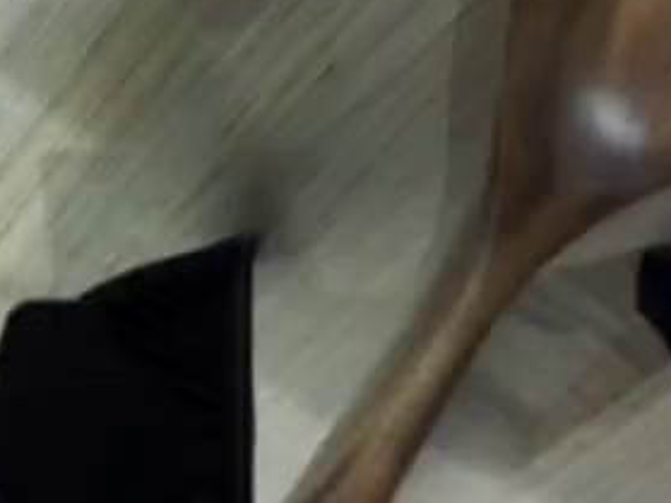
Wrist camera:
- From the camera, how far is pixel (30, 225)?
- Roughly 201 mm
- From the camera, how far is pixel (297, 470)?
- Roughly 245 mm
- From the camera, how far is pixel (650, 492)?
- Roughly 255 mm
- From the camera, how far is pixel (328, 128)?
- Roughly 193 mm
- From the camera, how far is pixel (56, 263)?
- Roughly 206 mm
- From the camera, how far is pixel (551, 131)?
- Roughly 182 mm
